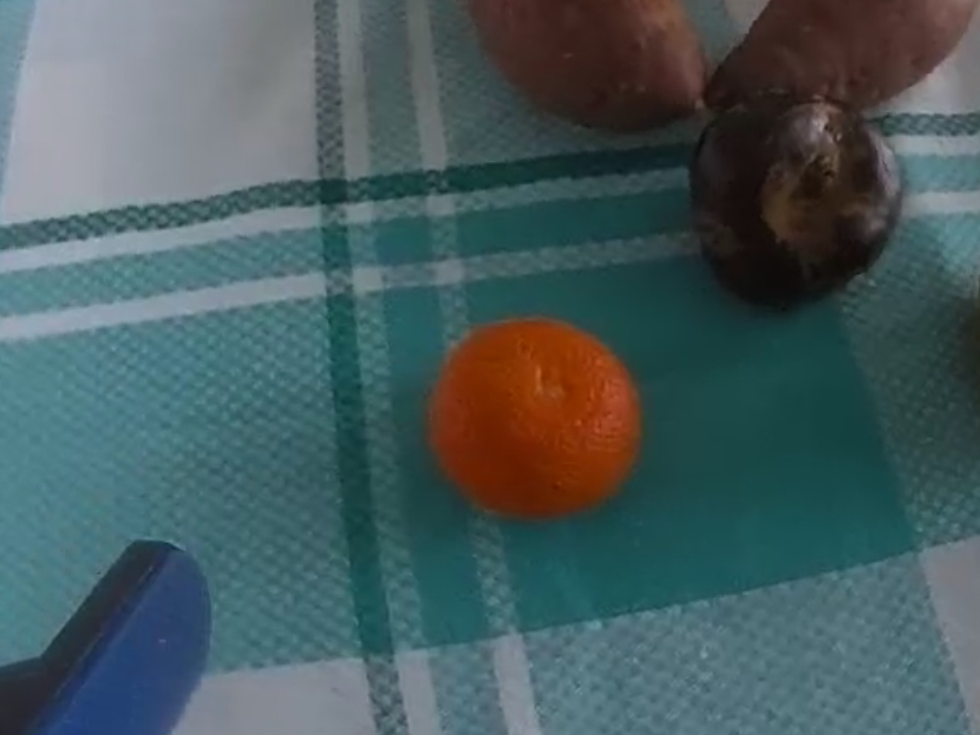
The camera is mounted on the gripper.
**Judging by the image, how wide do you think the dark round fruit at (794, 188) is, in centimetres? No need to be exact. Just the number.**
4

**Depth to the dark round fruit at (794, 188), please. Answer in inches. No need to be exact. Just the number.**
8

